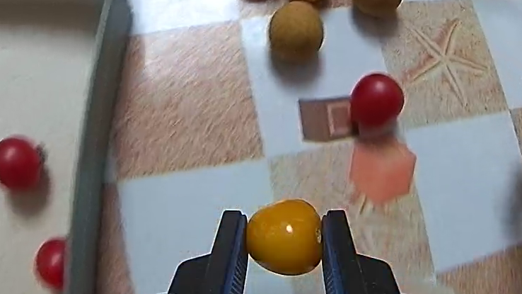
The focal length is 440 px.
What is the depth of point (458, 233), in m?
0.184
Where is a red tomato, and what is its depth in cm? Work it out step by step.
Location: (377, 95)
Edge pixels: (350, 100), (404, 100)
Size in pixels = 404 - 350 = 54 px
Actual size ≈ 2.3 cm
Depth = focal length * actual size / size in pixels = 440 * 2.3 / 54 = 18.7 cm
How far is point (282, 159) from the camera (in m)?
0.184
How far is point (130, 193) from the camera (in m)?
0.171
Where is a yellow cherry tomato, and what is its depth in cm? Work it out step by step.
Location: (282, 233)
Edge pixels: (280, 201), (286, 275)
Size in pixels = sqrt((286 - 280)^2 + (275 - 201)^2) = 74 px
Actual size ≈ 2.0 cm
Depth = focal length * actual size / size in pixels = 440 * 2.0 / 74 = 11.9 cm
